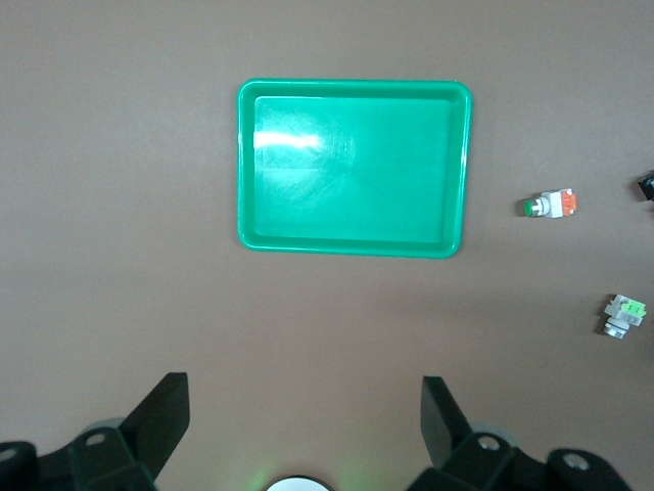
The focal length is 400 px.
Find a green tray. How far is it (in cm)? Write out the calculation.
Pixel: (346, 86)
Edges: (237, 167), (466, 170)
Size in the image = sqrt((466 - 237)**2 + (170 - 167)**2) = 229 px
Real size ~ 33.7 cm
Distance from the camera = focal length * real size / size in the image = 400 * 33.7 / 229 = 58.9 cm
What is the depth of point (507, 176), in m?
0.592
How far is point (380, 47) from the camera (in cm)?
57.4
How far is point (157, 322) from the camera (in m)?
0.666
